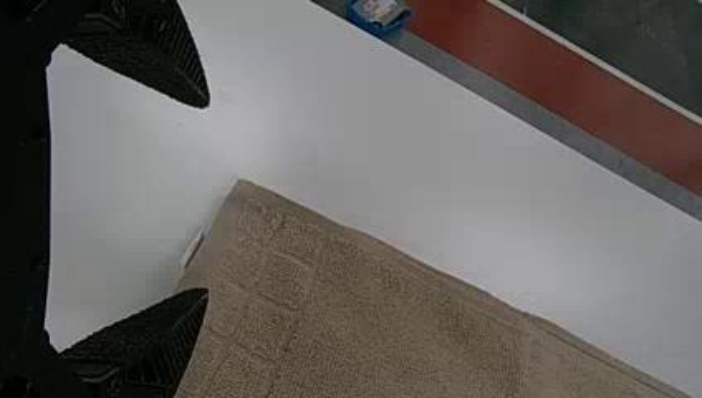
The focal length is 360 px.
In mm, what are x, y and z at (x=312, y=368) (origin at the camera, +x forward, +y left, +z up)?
(206, 22, -99)

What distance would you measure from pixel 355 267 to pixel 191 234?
0.107m

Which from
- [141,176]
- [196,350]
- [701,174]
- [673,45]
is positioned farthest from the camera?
[673,45]

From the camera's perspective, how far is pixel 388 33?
1842mm

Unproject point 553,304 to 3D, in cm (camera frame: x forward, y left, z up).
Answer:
(28.1, -16.0, -8.4)

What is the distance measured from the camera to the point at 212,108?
0.273 meters

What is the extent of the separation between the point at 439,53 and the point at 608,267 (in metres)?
1.823

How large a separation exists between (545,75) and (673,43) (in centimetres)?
195.4

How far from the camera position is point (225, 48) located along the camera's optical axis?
12.18 inches

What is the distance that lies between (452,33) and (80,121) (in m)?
2.183

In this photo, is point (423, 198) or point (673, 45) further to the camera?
point (673, 45)

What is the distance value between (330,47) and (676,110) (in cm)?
314.6

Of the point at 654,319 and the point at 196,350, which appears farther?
the point at 654,319

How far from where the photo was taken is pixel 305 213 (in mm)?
253

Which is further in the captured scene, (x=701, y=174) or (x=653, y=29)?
(x=653, y=29)

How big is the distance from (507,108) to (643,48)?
1.948 m

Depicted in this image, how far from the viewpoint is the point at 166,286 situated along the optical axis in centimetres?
20.2

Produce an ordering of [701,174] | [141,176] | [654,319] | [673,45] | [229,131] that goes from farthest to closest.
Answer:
[673,45]
[701,174]
[654,319]
[229,131]
[141,176]

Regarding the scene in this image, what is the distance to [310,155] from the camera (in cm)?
28.0

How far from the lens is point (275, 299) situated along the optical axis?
21.9cm

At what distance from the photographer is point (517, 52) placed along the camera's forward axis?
86.40 inches

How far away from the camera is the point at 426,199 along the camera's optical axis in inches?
11.58

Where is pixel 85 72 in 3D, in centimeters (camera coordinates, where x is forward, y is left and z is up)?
(25.5, 19.1, 9.0)
